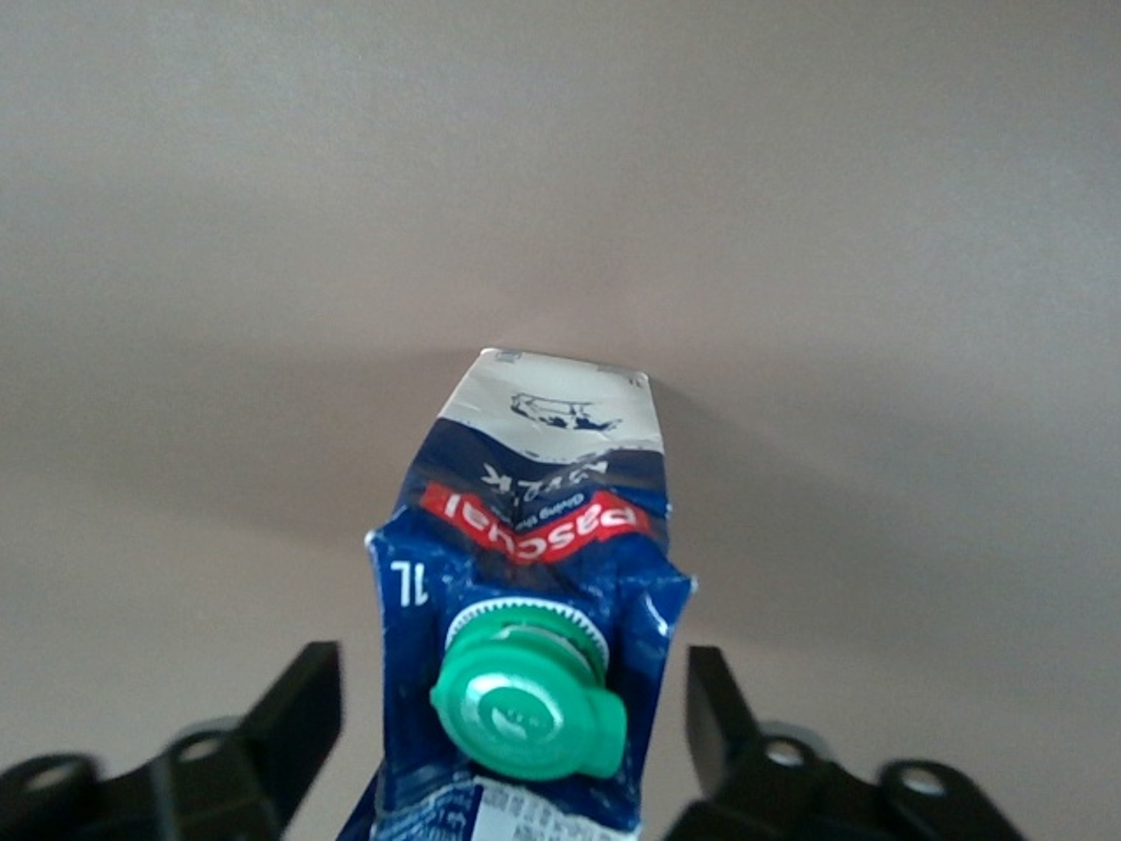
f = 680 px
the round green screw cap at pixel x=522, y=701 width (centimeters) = 3.0
